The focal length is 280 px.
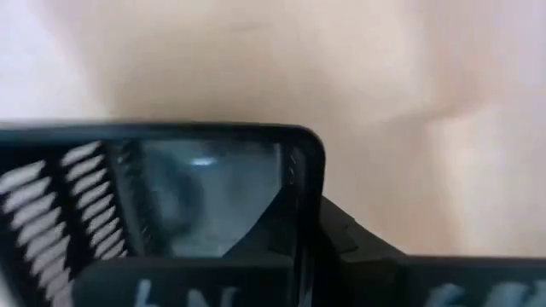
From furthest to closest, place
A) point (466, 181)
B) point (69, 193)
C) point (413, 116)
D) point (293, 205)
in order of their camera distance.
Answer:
point (466, 181) > point (413, 116) > point (69, 193) > point (293, 205)

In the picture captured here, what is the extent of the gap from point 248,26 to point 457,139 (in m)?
0.130

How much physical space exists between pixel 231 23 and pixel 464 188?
0.165m

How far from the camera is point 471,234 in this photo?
0.185 m

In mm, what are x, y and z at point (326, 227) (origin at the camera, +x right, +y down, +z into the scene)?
(14, 19, 72)

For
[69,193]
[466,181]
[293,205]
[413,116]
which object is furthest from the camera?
[466,181]

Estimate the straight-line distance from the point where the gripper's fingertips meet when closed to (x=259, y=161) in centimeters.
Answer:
4.4

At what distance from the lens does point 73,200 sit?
0.129 metres

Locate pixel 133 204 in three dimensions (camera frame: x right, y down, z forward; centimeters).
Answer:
(-7.8, 2.8, 15.4)

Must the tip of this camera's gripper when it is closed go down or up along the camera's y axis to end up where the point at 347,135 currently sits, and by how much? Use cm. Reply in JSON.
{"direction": "up", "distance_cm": 2.8}

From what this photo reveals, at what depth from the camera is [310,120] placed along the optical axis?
5.54 inches

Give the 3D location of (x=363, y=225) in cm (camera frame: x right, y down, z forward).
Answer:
(5.6, 4.4, 17.0)

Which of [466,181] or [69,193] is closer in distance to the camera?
[69,193]

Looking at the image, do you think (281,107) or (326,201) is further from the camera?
(281,107)

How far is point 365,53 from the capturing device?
0.132 meters

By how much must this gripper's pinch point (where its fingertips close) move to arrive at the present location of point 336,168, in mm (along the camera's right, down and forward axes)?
(25, -11, 43)

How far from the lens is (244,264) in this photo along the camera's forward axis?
0.114 ft

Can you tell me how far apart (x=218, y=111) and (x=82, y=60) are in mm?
61

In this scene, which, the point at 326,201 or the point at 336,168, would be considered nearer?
the point at 326,201

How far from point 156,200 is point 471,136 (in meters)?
0.184

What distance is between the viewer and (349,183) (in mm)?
157

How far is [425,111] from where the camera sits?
147 mm

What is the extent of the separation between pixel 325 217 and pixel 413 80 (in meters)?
0.102

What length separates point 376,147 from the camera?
15.1 centimetres

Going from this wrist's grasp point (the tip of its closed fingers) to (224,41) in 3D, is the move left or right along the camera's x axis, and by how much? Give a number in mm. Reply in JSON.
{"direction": "left", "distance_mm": 32}

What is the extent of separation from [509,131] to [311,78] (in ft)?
0.407

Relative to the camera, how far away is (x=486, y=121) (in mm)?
154
